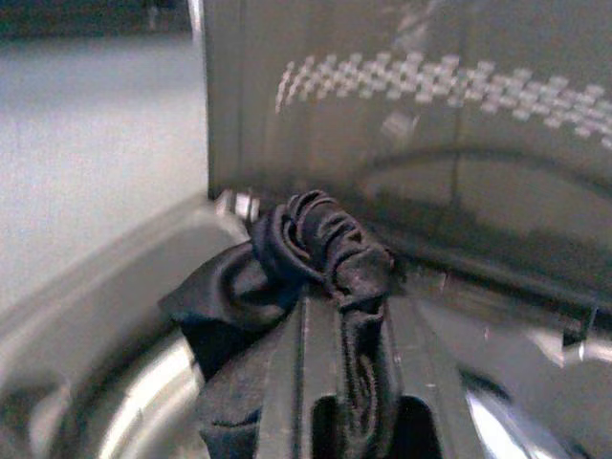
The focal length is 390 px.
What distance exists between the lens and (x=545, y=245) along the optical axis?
26.9cm

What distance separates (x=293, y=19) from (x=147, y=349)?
314mm

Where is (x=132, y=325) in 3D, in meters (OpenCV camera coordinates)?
(-0.156, 0.092, 0.347)

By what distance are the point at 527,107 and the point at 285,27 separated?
0.605 feet

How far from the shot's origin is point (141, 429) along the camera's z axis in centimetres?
34.5

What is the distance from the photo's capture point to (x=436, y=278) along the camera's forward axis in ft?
1.01

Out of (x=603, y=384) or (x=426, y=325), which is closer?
(x=426, y=325)

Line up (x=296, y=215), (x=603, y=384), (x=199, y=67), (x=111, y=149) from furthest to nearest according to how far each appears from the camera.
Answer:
(x=111, y=149) → (x=199, y=67) → (x=603, y=384) → (x=296, y=215)

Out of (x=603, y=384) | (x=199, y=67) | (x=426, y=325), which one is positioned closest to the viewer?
(x=426, y=325)

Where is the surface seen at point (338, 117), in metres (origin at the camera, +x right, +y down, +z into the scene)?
(0.026, -0.086, 0.312)

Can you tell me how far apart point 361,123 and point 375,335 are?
9.75 inches

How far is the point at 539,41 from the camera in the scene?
0.23m

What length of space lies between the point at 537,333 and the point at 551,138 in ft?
0.44

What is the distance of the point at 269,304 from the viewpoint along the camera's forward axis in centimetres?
11.2

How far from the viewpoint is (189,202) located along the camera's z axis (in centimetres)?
42.6

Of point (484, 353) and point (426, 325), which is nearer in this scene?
point (426, 325)

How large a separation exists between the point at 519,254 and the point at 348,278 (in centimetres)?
24.6

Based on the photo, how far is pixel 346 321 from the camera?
0.264 ft

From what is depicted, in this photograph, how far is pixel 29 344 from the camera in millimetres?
281

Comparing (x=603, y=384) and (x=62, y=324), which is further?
(x=62, y=324)

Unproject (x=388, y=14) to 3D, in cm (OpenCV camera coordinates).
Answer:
(5.6, -14.0, 26.0)

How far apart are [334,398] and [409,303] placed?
2.7 cm

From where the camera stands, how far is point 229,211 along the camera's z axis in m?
0.41
